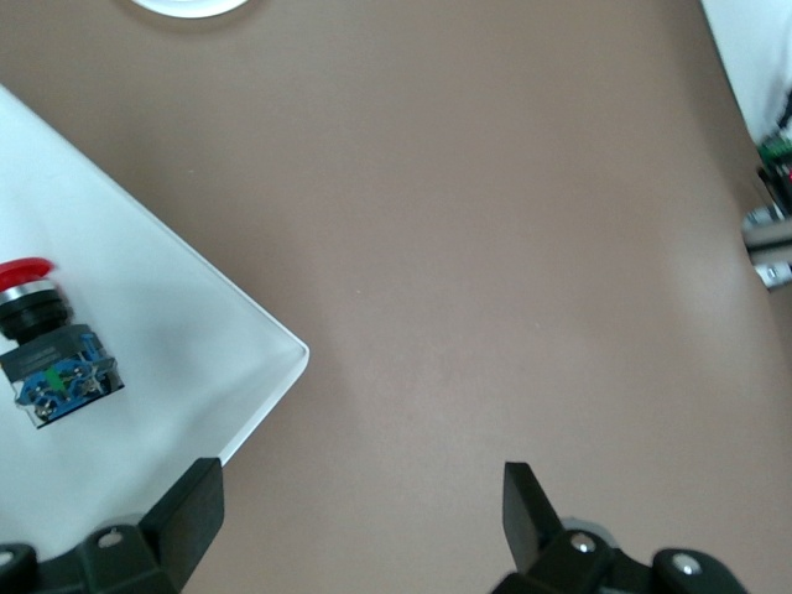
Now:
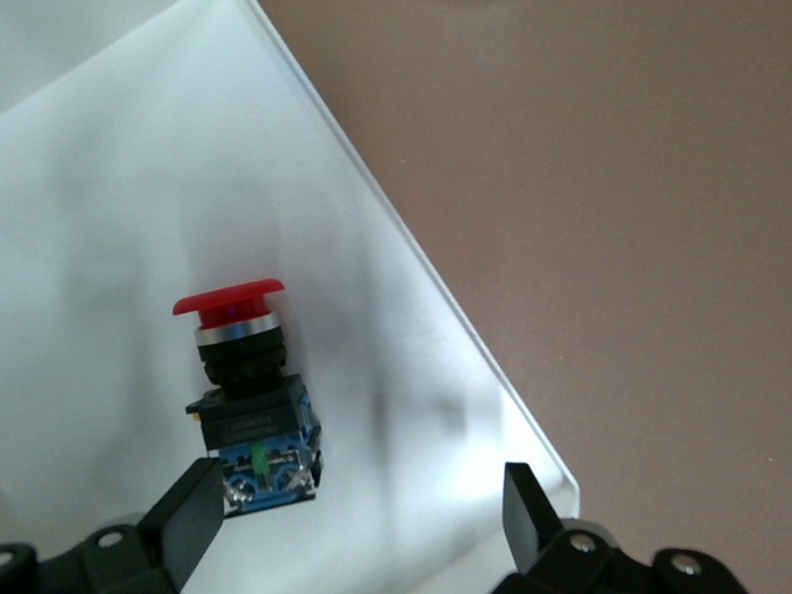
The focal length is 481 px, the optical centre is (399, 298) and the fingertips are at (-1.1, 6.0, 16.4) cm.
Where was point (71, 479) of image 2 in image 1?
out of view
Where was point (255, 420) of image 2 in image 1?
[42, 352]
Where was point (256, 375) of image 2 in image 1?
[36, 322]
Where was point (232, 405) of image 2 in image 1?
[22, 347]
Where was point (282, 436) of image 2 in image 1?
[66, 359]
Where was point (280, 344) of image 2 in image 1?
[54, 300]
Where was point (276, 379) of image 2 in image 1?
[56, 324]
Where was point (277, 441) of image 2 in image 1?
[64, 363]
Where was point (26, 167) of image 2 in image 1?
out of view
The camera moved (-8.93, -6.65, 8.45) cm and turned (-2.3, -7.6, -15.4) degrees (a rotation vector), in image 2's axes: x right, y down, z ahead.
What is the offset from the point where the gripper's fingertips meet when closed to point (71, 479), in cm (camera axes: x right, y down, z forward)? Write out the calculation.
In image 1: out of view, so can't triangulate
Depth ~ 19.0 cm
Right of the camera ~ -13.1 cm
Down from the camera ~ 7.2 cm
From the fingertips = (right, down, depth) - fingertips = (-13.1, 7.2, 19.0) - (-1.1, 6.0, 16.4) = (-12.0, 1.2, 2.6) cm
Between the fingers? no
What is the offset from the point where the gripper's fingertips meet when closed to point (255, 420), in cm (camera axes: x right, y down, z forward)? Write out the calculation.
In image 1: (42, 352)
Lens distortion: small
With the camera's turn undone = (42, 352) rotated by (2.3, 7.6, 15.4) degrees = (133, 249)
Disparity in y = 249 - 420 = -171 px
Pixels from centre = 249 - 298 = -49 px
Depth = (focal length * move down - pixels from centre * move ahead) / disparity = (481 * (-6.65) - (-49) * 8.45) / (-171) = (-3198.65 - (-414.05)) / (-171) = -2784.6 / (-171) = 16.3 cm
Right of the camera = (x - centre x) * depth / focal length = (255 - 399) * 16.3 / 481 = -4.9 cm
Down from the camera = (y - centre y) * depth / focal length = (420 - 298) * 16.3 / 481 = 4.1 cm
From the fingertips = (right, down, depth) - fingertips = (-4.9, 4.1, 16.3) - (-1.1, 6.0, 16.4) = (-3.8, -1.9, -0.1) cm
Between the fingers? no
